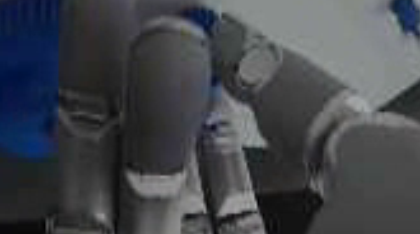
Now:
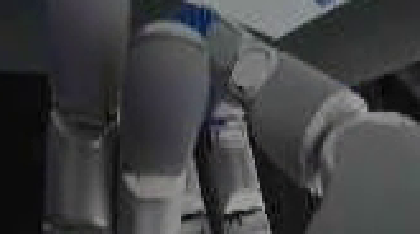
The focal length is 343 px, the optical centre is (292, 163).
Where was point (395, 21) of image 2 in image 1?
[410, 112]
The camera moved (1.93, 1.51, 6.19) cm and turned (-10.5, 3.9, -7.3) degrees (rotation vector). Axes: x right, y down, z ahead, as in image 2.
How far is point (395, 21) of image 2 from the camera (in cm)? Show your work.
Same point in image 1: (410, 112)
Lens distortion: too large to triangulate
Estimated depth ≈ 37.6 cm
